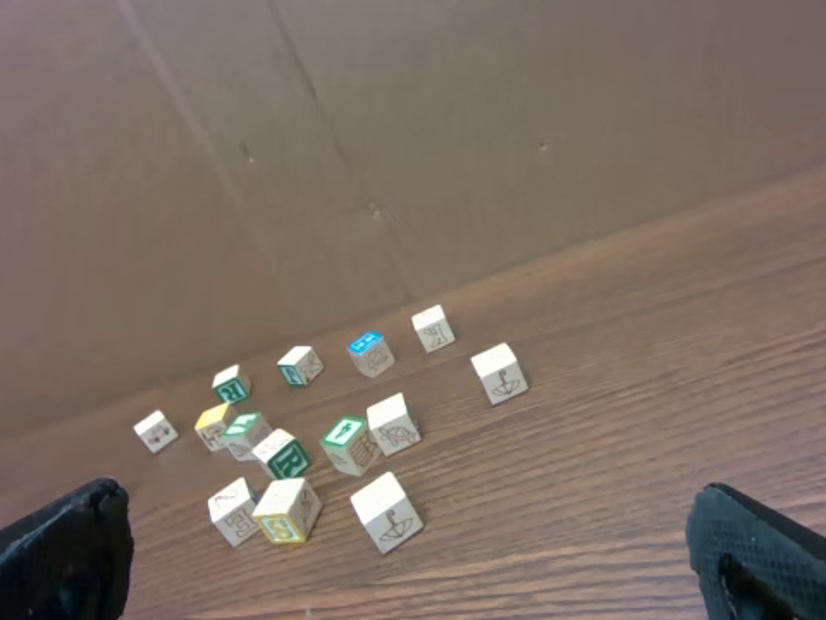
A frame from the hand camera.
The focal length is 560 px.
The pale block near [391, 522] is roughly 1.1 inches across.
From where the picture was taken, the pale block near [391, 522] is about 13.1 inches away.
